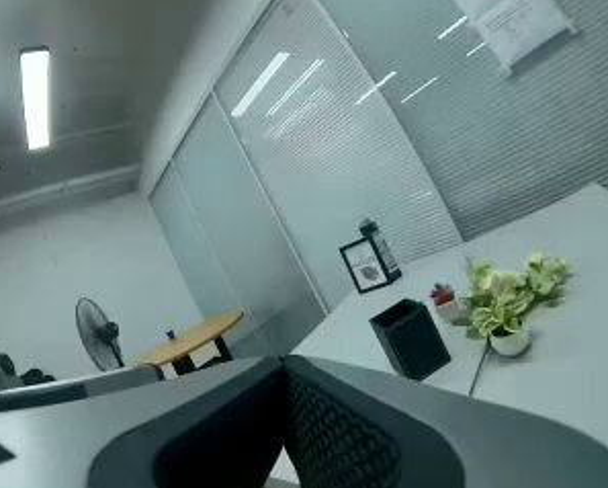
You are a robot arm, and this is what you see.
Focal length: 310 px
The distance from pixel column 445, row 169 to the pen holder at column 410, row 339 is 106 cm.
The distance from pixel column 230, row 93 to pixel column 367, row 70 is 115 cm.
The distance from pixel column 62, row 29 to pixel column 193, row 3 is 135 cm.
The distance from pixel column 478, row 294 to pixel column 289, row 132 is 156 cm.
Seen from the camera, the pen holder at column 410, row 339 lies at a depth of 51 cm.
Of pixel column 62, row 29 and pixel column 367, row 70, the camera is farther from pixel column 62, row 29.
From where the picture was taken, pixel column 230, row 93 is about 208 cm away.
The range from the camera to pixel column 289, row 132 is 186 cm.
